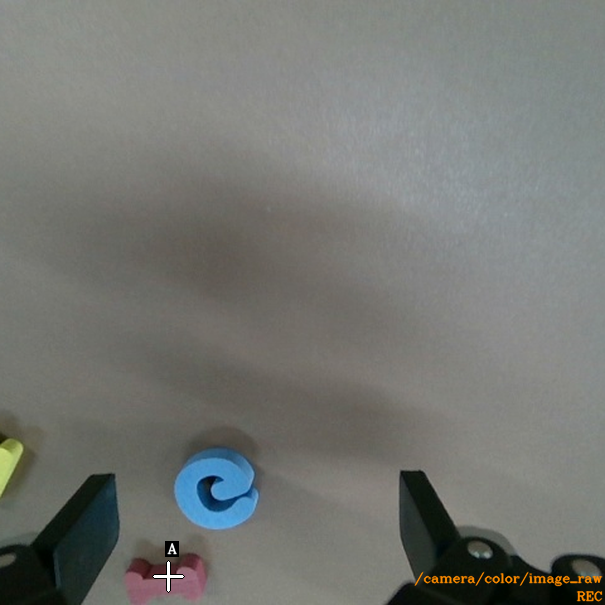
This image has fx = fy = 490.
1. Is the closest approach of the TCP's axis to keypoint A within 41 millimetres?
no
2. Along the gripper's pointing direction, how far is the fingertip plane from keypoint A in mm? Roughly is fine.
29 millimetres
